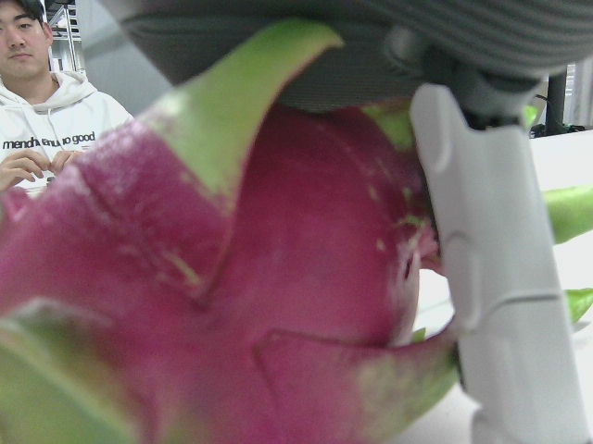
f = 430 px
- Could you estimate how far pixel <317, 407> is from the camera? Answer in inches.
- 3.4in
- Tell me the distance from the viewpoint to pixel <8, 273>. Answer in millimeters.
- 82mm
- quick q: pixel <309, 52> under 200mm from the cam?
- yes
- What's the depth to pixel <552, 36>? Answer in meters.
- 0.069m
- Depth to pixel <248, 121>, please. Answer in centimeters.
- 7.8cm
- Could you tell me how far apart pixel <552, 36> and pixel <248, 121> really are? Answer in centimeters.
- 5.2cm
